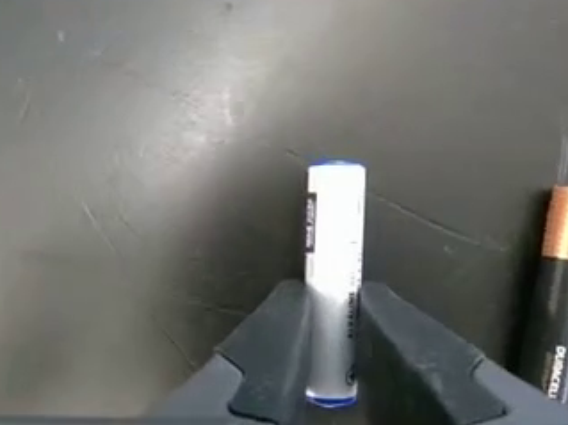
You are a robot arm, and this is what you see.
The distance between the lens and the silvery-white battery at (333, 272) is 9.8 cm.
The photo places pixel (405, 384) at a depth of 7.6 cm.
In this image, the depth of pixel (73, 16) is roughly 9.9 cm.
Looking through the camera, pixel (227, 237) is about 10.2 cm away.
